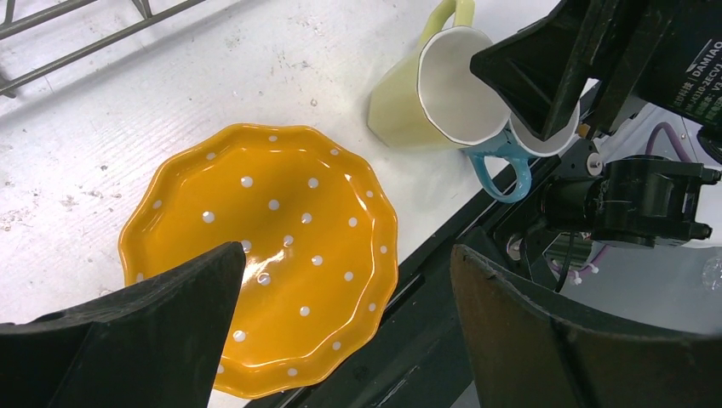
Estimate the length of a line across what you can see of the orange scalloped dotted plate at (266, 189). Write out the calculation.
Real span ≈ 19.3 cm
Opposite edges: (184, 151), (355, 349)
Span in the image = √((355 − 184)² + (349 − 151)²) = 262 px
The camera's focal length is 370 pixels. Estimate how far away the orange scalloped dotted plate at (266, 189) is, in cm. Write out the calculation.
Distance from the camera = focal length × real span ÷ span in the image = 370 × 19.3 ÷ 262 = 27.3 cm
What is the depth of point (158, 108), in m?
0.283
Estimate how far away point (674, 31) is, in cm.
15.2
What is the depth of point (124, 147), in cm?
27.5
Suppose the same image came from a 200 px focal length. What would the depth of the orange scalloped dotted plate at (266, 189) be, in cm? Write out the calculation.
Distance from the camera = focal length × real span ÷ span in the image = 200 × 19.3 ÷ 262 = 14.7 cm
